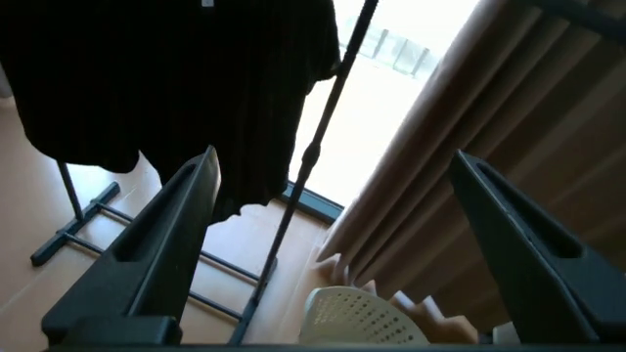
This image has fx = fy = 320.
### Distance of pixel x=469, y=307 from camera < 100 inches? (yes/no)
yes

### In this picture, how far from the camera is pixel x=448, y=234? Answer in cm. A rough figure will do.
108 centimeters

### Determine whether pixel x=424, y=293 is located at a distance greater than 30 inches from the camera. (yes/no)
yes

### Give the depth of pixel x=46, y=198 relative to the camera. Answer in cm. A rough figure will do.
122 centimeters

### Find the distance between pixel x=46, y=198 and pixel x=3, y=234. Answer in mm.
180 millimeters

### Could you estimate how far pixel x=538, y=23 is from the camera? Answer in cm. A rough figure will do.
70 centimeters

